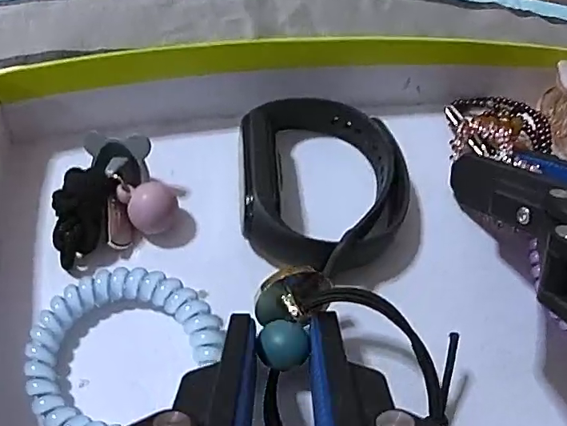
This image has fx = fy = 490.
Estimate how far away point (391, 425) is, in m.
0.077
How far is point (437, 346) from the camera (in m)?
0.138
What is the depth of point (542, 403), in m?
0.130
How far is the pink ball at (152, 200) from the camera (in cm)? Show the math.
Actual span: about 1.5 cm
Endpoints: (152, 180), (152, 234)
Span in the image = 234 - 180 = 54 px
Distance from the camera = focal length * actual span / span in the image = 490 * 1.5 / 54 = 13.6 cm
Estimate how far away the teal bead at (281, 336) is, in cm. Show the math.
Actual span: about 1.3 cm
Endpoints: (276, 319), (292, 367)
Span in the image = sqrt((292 - 276)^2 + (367 - 319)^2) = 51 px
Distance from the camera = focal length * actual span / span in the image = 490 * 1.3 / 51 = 12.5 cm
